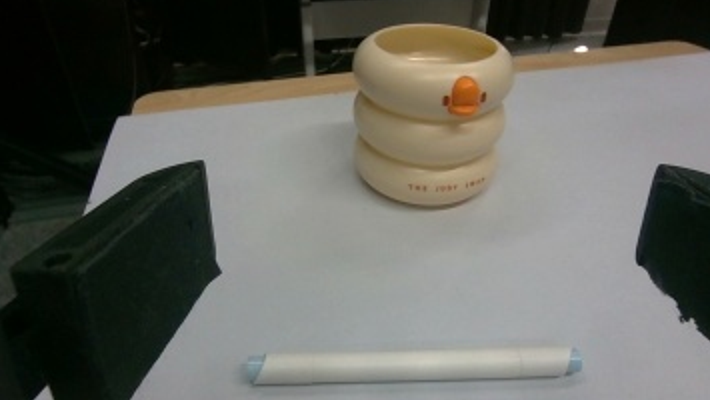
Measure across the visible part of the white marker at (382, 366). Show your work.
Actual size ≈ 15.0 cm
Endpoints: (246, 370), (580, 361)
Apparent size = √((580 - 246)² + (370 - 361)²) = 334 px
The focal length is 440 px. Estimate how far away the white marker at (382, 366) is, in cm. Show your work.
Distance from the camera = focal length × actual size / apparent size = 440 × 15.0 / 334 = 19.8 cm
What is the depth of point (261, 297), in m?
0.23
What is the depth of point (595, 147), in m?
0.37
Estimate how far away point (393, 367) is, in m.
0.20
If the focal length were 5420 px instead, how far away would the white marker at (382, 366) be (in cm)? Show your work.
Distance from the camera = focal length × actual size / apparent size = 5420 × 15.0 / 334 = 243.4 cm
